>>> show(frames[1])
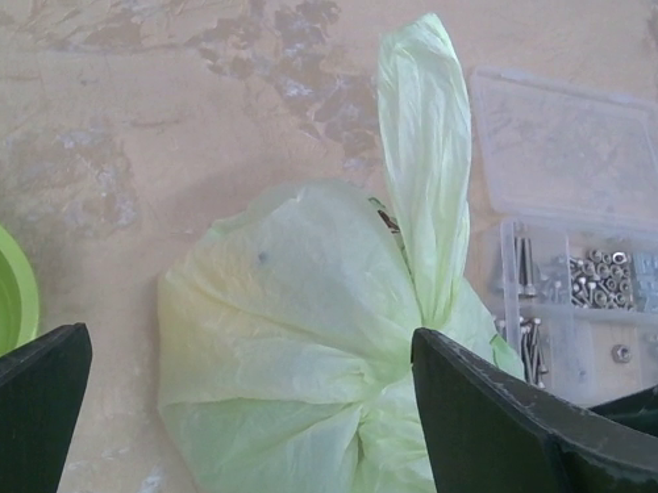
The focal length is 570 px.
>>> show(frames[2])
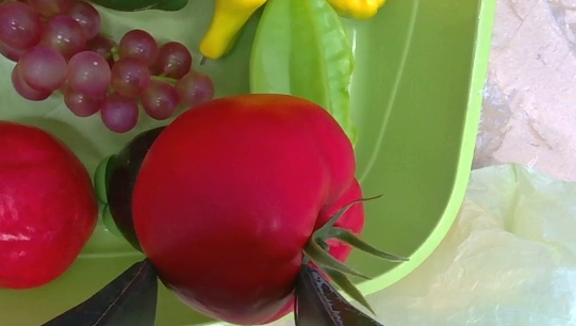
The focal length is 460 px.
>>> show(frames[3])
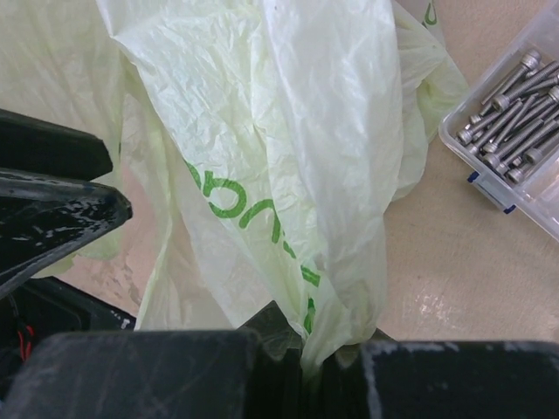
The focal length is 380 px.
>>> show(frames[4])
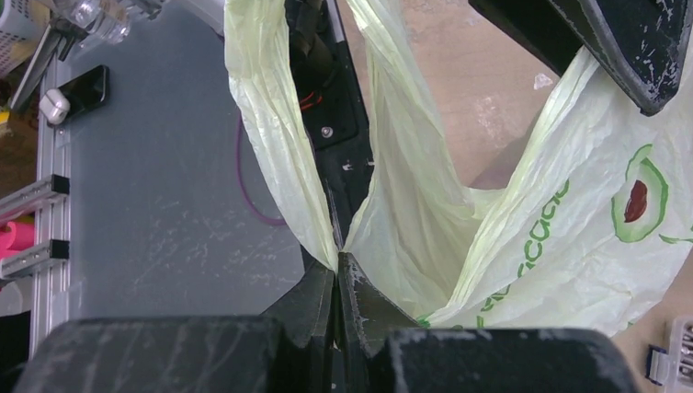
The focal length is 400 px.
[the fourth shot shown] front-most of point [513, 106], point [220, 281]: Point [513, 106]
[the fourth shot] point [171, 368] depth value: 0.031 m
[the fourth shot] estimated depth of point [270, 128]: 0.114 m
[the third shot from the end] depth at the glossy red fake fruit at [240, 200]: 0.121 m
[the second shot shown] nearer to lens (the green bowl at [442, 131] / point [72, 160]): Point [72, 160]
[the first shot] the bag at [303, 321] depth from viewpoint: 0.272 m
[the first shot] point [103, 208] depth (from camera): 0.360 m
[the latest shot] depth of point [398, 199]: 0.165 m
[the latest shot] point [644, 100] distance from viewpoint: 0.143 m
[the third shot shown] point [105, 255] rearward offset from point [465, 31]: 0.138 m
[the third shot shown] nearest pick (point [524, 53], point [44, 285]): Point [524, 53]
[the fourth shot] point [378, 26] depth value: 0.137 m
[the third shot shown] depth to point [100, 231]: 0.120 m
